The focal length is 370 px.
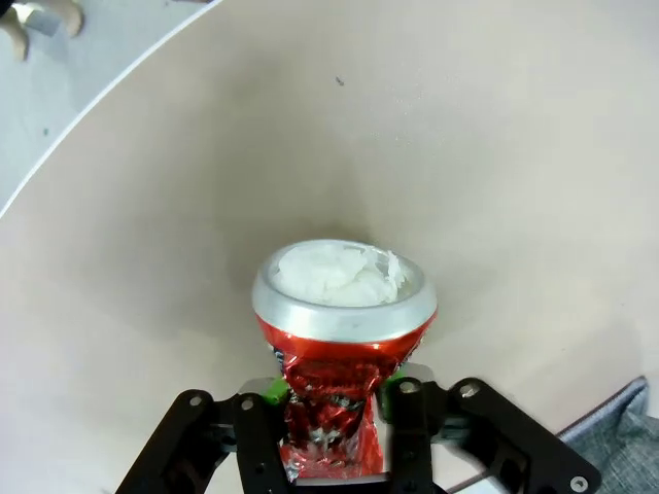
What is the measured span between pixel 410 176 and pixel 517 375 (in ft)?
0.403

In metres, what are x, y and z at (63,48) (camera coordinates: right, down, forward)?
(-0.747, -0.572, 0.742)

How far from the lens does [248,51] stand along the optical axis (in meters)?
0.106

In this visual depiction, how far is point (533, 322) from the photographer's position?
0.158m

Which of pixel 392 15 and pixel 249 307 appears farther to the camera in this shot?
pixel 249 307

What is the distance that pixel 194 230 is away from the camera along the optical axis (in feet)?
0.424

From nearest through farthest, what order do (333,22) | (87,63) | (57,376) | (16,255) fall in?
(333,22), (16,255), (57,376), (87,63)

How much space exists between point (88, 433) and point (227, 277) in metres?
0.147

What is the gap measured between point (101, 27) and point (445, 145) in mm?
1064

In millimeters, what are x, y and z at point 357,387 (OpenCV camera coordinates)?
(8, 41, 107)

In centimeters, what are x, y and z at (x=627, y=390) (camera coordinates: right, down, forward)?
(21.7, 10.1, 19.6)

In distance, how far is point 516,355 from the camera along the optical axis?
16.6 cm

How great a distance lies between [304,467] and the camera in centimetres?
11.5

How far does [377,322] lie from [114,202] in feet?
0.337

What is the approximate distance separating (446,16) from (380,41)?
2.6cm

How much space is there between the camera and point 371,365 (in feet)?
0.342

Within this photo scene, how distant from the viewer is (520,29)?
0.107m

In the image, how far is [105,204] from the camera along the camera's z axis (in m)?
0.122

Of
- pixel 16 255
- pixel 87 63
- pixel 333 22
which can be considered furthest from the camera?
pixel 87 63

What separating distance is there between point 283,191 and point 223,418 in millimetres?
77

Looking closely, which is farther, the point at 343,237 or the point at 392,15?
the point at 343,237

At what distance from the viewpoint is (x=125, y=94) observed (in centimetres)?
10.8

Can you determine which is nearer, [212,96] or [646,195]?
[212,96]
